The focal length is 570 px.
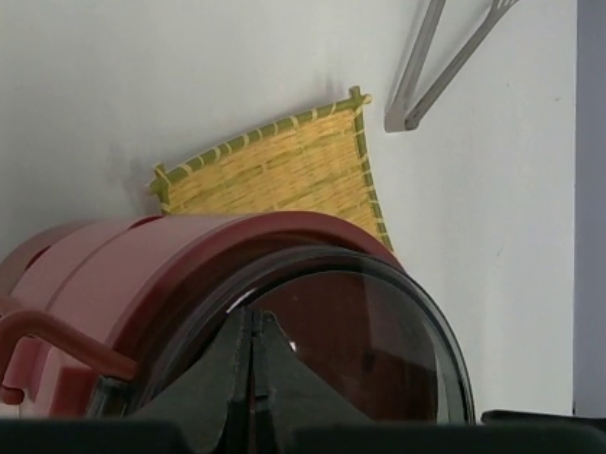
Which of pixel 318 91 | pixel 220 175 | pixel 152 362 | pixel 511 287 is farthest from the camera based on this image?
pixel 511 287

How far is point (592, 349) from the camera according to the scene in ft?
2.783

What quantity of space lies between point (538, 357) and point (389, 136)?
0.378 metres

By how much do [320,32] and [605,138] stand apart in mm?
533

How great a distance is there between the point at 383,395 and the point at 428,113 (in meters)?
0.424

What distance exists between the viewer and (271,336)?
121 millimetres

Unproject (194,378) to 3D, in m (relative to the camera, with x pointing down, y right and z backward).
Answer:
(0.026, -0.019, -0.095)

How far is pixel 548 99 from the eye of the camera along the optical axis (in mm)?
735

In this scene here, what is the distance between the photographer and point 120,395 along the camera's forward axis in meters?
0.146

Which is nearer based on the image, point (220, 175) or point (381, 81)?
point (220, 175)

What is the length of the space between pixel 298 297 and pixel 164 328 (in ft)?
0.156

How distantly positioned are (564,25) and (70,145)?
0.660m

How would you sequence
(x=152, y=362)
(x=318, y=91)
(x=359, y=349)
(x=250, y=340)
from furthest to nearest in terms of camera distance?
(x=318, y=91) → (x=359, y=349) → (x=152, y=362) → (x=250, y=340)

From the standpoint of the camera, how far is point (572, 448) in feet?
0.111

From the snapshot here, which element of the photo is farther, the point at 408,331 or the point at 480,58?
the point at 480,58

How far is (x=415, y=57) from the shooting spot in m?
0.568

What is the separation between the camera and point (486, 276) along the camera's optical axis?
0.656m

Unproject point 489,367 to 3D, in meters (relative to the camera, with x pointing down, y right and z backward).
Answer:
(0.164, 0.215, -0.662)

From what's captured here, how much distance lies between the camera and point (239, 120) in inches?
17.54

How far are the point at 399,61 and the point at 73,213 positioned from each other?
1.148ft

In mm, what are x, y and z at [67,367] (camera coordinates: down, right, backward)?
(41, -69, -158)

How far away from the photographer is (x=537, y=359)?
2.390 feet
